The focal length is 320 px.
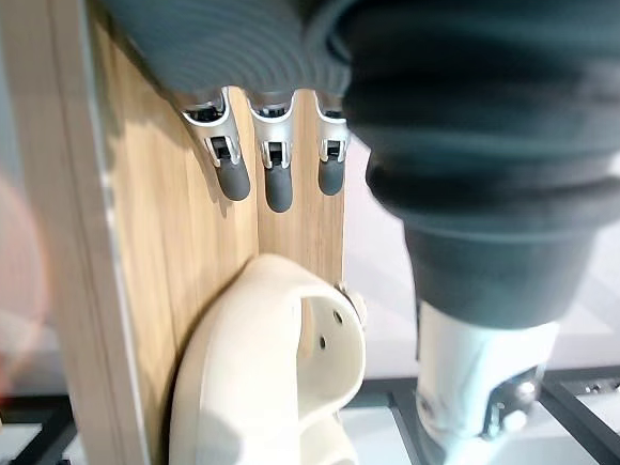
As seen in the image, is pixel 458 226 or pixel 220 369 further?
pixel 220 369

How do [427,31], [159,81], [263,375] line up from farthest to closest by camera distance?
[263,375] > [159,81] > [427,31]

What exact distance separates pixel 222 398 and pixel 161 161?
66 millimetres

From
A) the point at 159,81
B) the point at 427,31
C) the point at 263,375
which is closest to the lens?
the point at 427,31

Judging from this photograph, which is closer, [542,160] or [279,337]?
[542,160]

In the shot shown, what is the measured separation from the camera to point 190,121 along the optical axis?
0.094m

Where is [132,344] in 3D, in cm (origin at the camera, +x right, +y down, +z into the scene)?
(-3.9, 2.5, 7.0)

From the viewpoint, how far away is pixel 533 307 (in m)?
0.060

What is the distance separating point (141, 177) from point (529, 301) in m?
0.084

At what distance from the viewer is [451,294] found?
0.064 meters

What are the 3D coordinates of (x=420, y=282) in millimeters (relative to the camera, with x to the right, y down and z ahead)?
(24, 11, 71)

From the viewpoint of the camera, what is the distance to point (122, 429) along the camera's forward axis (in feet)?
0.239

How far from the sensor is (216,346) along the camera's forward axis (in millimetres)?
102

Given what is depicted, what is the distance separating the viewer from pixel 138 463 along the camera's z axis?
76 millimetres

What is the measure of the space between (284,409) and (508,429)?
0.061 metres

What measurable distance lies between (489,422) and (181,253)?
94mm

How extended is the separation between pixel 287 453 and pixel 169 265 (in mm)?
64

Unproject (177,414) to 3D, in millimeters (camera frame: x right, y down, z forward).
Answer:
(-35, 48, 83)

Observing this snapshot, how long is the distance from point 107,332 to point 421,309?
69mm

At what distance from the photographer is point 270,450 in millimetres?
87

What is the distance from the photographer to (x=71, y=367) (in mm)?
68

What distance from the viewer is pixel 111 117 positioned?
6.1 centimetres

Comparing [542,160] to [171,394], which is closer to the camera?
[542,160]
